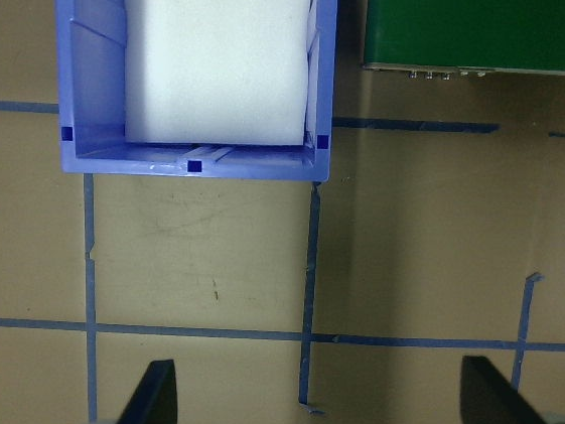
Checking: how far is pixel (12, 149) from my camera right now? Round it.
roughly 49 centimetres
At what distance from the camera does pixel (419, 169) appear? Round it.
roughly 48 centimetres
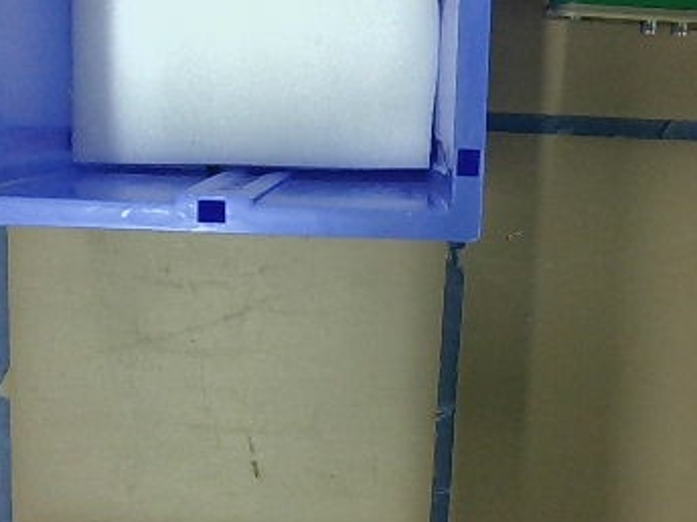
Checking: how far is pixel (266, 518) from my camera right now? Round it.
roughly 52 centimetres
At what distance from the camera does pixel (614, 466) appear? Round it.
roughly 50 centimetres
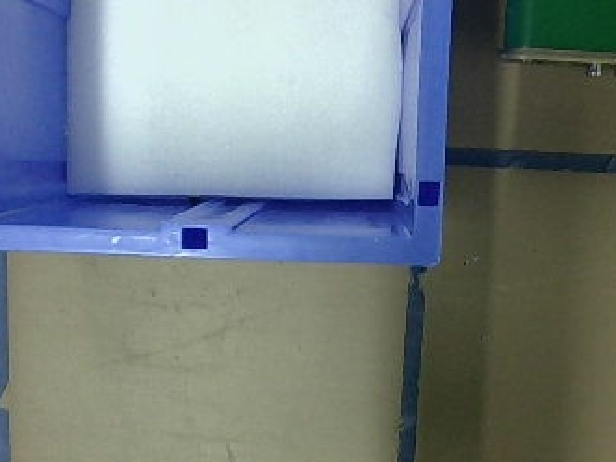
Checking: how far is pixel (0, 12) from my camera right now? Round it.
roughly 38 centimetres
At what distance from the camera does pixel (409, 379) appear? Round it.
roughly 49 centimetres
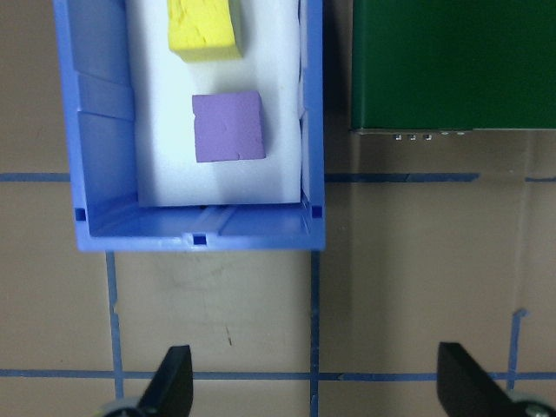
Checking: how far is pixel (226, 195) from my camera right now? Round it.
roughly 43 centimetres
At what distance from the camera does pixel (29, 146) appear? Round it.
roughly 46 centimetres
